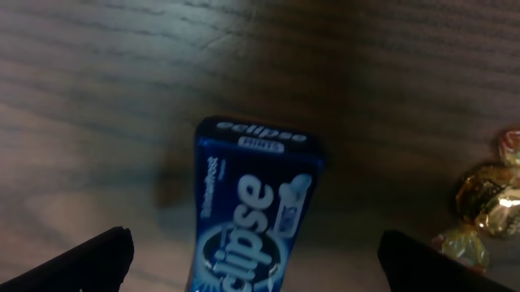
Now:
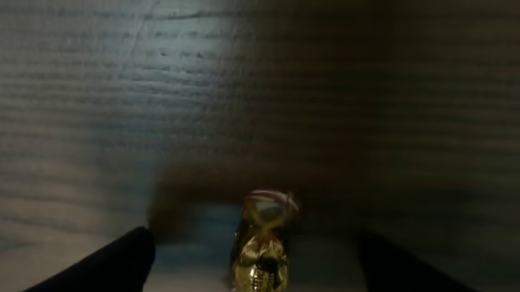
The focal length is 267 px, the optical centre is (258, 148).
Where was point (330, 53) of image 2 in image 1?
out of view
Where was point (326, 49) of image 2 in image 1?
out of view
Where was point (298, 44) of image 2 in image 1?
out of view
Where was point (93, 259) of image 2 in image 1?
on the gripper
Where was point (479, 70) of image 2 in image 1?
out of view
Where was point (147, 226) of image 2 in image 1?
on the gripper
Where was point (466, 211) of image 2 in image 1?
out of view
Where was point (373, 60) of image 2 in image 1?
out of view
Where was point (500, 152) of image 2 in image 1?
out of view
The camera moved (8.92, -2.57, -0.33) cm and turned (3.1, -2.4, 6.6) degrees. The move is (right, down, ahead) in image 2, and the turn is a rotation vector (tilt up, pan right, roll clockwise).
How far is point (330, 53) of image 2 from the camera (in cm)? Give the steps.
In image 1: out of view, so can't triangulate
Depth by eye ≈ 7.4 cm
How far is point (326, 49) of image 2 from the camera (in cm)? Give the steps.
In image 1: out of view, so can't triangulate
Depth by eye ≈ 7.4 cm
